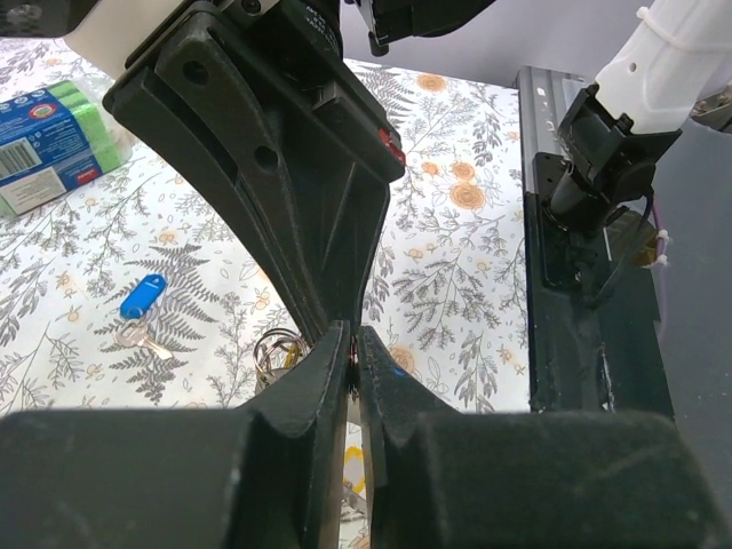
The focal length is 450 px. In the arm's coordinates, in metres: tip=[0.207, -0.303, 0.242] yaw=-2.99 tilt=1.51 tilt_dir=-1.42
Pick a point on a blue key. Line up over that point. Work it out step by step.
Blue key: at (151, 286)
Going straight down, the gripper lands at: (332, 480)
Gap right in the image ~ -0.170 m
Gap up in the image ~ 0.158 m
Image right, in the arm's axes = (cos(yaw), sin(yaw)) = (cos(-2.99), sin(-2.99)) = (-0.989, -0.151)
Image up, in the arm's axes = (-sin(yaw), cos(yaw)) = (0.151, -0.989)
Move = gap right * image right + gap up * image up = -0.170 * (-0.989, -0.151) + 0.158 * (0.151, -0.989) = (0.192, -0.131) m
New position = tip + move = (0.207, -0.303) + (0.192, -0.131) = (0.399, -0.434) m
Length of the move = sqrt(0.192**2 + (-0.131)**2) = 0.232 m
Already lined up (within 0.02 m)? 0.232 >= 0.02, so no
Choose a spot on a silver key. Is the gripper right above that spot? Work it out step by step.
Silver key: at (133, 334)
Going straight down, the gripper lands at: (332, 480)
Gap right in the image ~ -0.174 m
Gap up in the image ~ 0.110 m
Image right, in the arm's axes = (cos(yaw), sin(yaw)) = (cos(-2.99), sin(-2.99)) = (-0.989, -0.151)
Image up, in the arm's axes = (-sin(yaw), cos(yaw)) = (0.151, -0.989)
Move = gap right * image right + gap up * image up = -0.174 * (-0.989, -0.151) + 0.110 * (0.151, -0.989) = (0.189, -0.083) m
New position = tip + move = (0.207, -0.303) + (0.189, -0.083) = (0.396, -0.386) m
Length of the move = sqrt(0.189**2 + (-0.083)**2) = 0.206 m
Lined up (within 0.02 m)? 0.206 >= 0.02, so no
